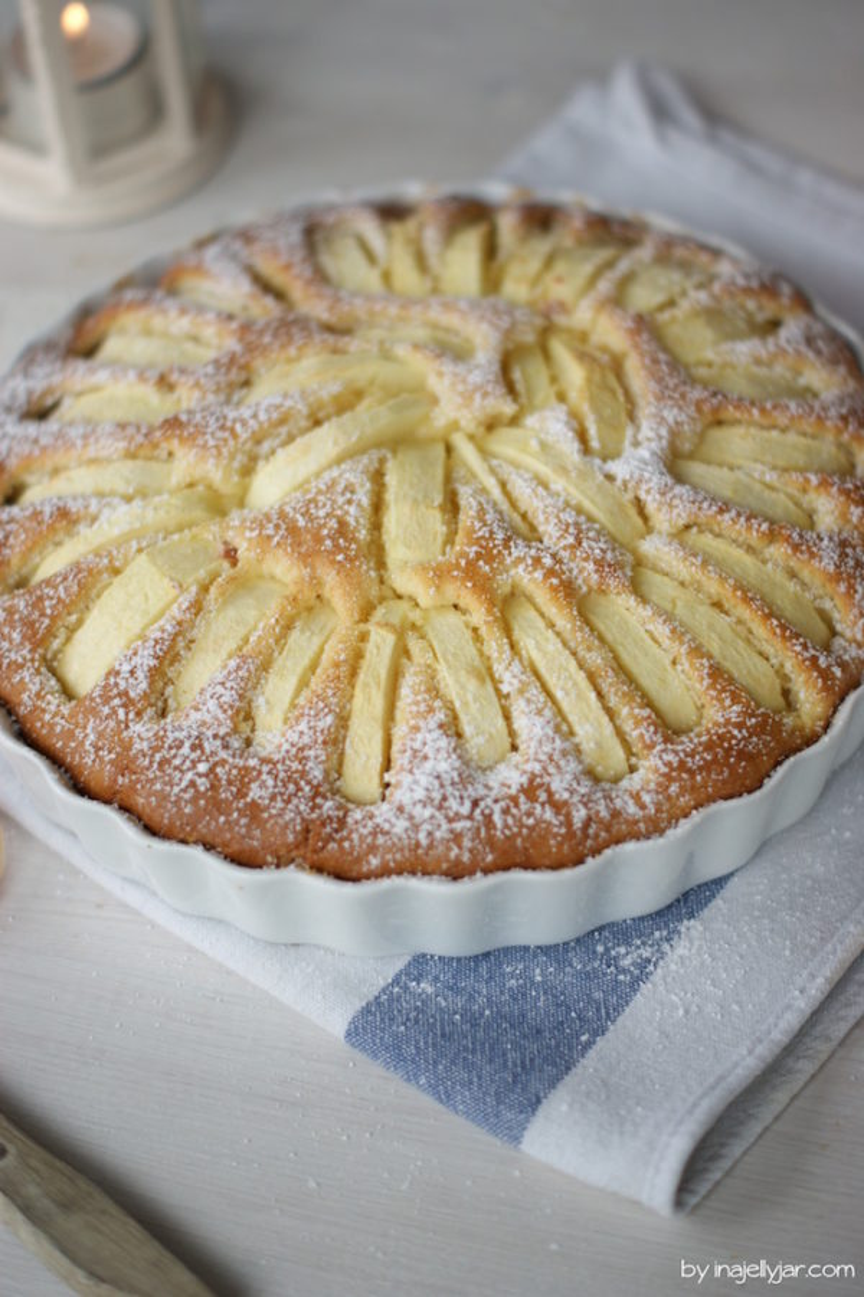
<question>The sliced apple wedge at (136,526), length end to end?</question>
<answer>2.4in.</answer>
